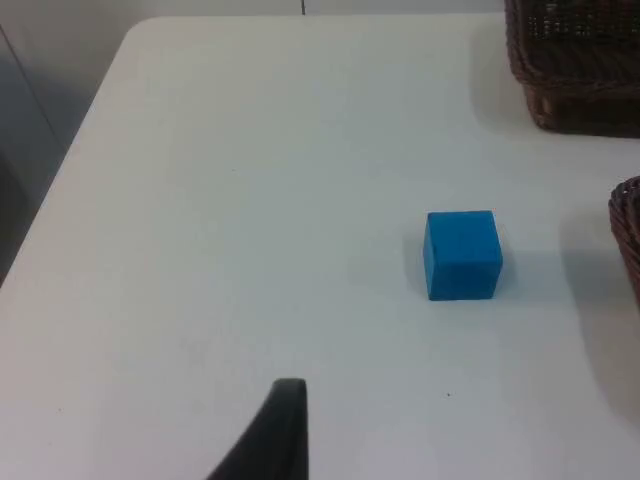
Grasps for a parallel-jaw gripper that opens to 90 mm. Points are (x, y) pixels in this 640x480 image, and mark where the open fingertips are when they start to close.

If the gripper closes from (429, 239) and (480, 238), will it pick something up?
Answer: No

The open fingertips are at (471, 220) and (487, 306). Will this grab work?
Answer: Yes

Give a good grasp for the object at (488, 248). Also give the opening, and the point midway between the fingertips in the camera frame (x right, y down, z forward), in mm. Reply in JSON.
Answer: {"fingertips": [[413, 262], [505, 260]], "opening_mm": 71, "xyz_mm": [105, 8, 475]}

